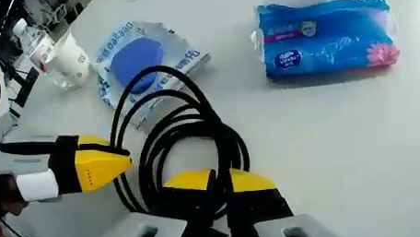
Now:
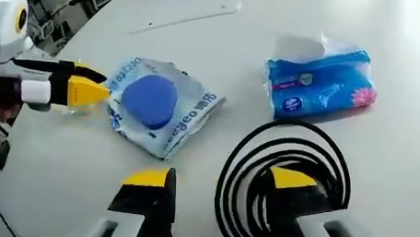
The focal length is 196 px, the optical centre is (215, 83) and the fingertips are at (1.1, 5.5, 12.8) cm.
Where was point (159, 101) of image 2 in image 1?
[144, 64]
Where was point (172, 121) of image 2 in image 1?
[154, 84]
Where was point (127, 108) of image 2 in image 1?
[114, 74]
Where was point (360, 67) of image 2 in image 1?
[377, 16]
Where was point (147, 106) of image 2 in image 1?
[133, 70]
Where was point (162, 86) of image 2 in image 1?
[149, 48]
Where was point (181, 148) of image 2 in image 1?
[156, 113]
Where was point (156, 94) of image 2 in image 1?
[142, 57]
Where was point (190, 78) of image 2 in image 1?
[176, 37]
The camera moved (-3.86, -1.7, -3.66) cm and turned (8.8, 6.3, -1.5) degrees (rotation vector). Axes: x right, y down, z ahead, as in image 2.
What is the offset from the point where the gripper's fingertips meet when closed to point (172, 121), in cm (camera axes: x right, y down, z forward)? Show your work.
In image 1: (154, 84)
Lens distortion: small
With the camera's turn undone = (154, 84) rotated by (-8.8, -6.3, 1.5) degrees = (128, 113)
Shift in x = 128 - 172 = -44 px
Pixels from centre = 128 - 215 = -87 px
Depth = (focal length * move right - pixels from centre * move ahead) / shift = (196 * (-3.86) - (-87) * (-3.66)) / (-44) = (-756.56 - 318.42) / (-44) = -1074.98 / (-44) = 24.4 cm
Right of the camera ~ -5.5 cm
Down from the camera ~ 4.9 cm
From the fingertips = (right, down, depth) - fingertips = (-5.5, 4.9, 24.4) - (1.1, 5.5, 12.8) = (-6.6, -0.6, 11.6) cm
Between the fingers? no
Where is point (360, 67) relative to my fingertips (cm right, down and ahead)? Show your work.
In image 1: (377, 16)
Lens distortion: too large to triangulate
Depth ~ 18.4 cm
Right of the camera ~ 17.2 cm
Down from the camera ~ -1.9 cm
From the fingertips = (right, down, depth) - fingertips = (17.2, -1.9, 18.4) - (1.1, 5.5, 12.8) = (16.1, -7.4, 5.6) cm
Between the fingers? no
